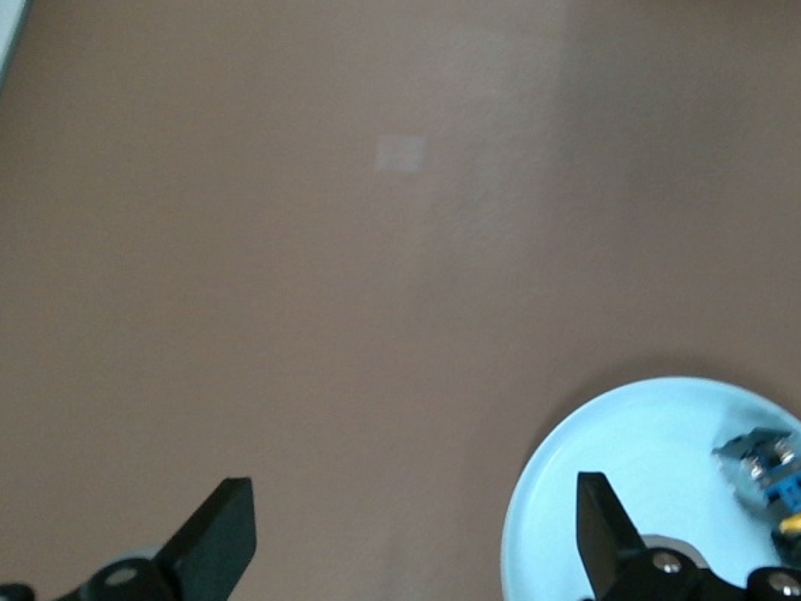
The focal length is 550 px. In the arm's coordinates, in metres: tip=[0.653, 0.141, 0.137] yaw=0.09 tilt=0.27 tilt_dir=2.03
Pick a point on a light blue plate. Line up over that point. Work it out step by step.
Light blue plate: at (650, 432)
Spot straight below the gripper: (462, 431)
Gap right in the picture ≈ 0.104 m
Gap up in the picture ≈ -0.001 m
Picture right, in the arm's axes = (cos(yaw), sin(yaw)) = (cos(0.09), sin(0.09)) = (0.996, 0.090)
Picture up, in the arm's axes = (-sin(yaw), cos(yaw)) = (-0.090, 0.996)
Move = gap right · picture right + gap up · picture up = 0.104 · (0.996, 0.090) + (-0.001) · (-0.090, 0.996) = (0.104, 0.008) m
Goal = tip + move = (0.653, 0.141) + (0.104, 0.008) = (0.757, 0.149) m
Distance to move = √(0.104² + 0.008²) = 0.104 m
Lined up before the move (within 0.02 m)? 0.104 ≥ 0.02, so no
